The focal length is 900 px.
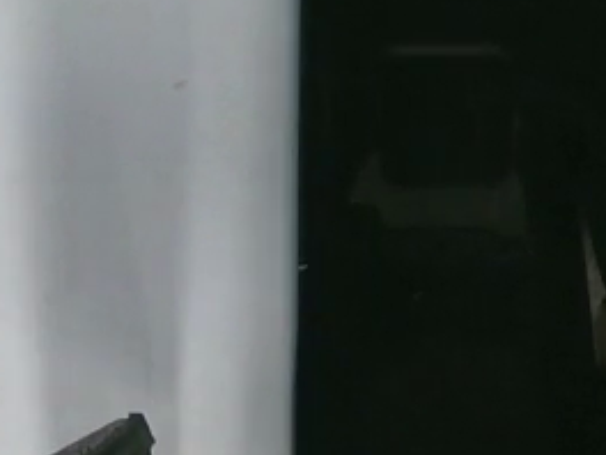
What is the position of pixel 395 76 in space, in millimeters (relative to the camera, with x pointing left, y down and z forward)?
(-15, -24, 149)

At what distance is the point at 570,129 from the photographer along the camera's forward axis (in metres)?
0.15

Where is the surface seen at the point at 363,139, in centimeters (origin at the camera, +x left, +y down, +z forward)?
(-1.0, -1.4, 15.0)

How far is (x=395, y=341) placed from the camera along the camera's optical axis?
0.497ft

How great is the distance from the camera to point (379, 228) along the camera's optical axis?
0.15 meters

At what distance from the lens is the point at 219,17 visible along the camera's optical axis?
0.15 metres

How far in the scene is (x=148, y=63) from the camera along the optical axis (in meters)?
0.16

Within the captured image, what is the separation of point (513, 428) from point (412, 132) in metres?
0.05

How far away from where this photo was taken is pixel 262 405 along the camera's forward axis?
158mm

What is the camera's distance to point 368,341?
0.500 ft

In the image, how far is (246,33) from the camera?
0.15 metres

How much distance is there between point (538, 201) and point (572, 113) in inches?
0.59

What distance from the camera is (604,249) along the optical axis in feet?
0.48

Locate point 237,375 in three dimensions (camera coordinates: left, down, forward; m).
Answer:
(0.011, 0.026, 0.158)

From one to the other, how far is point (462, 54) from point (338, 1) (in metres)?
0.02

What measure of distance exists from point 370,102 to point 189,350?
53mm
